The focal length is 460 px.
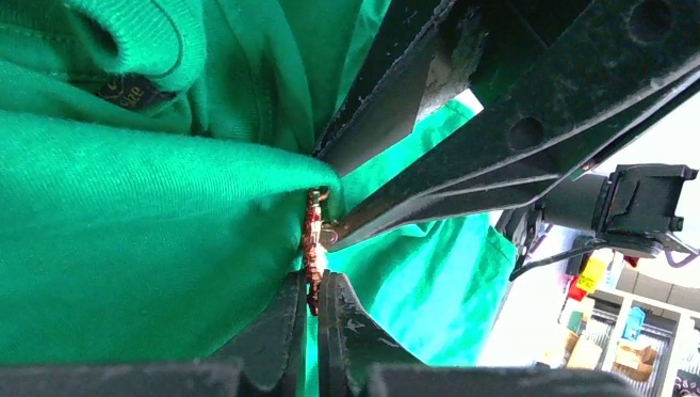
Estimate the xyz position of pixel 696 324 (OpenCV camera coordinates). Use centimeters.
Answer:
(298.1, 109.3, 401.3)

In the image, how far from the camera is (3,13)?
93 millimetres

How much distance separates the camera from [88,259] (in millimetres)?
114

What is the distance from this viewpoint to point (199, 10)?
100 mm

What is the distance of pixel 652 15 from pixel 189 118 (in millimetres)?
111

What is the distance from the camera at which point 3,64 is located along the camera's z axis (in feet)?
0.302

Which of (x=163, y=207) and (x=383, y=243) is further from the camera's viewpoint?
(x=383, y=243)

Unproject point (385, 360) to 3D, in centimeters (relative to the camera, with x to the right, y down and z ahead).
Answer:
(0.6, 2.7, 7.6)

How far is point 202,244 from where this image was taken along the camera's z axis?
0.448 feet

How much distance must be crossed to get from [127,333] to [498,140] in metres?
0.117

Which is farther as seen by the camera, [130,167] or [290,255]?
[290,255]

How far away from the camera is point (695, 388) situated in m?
3.655

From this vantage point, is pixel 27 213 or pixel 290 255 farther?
pixel 290 255

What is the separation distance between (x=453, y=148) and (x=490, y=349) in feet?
1.522

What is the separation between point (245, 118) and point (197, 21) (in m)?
0.049

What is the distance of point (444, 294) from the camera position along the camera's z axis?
0.352 metres

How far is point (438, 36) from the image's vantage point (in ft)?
0.416
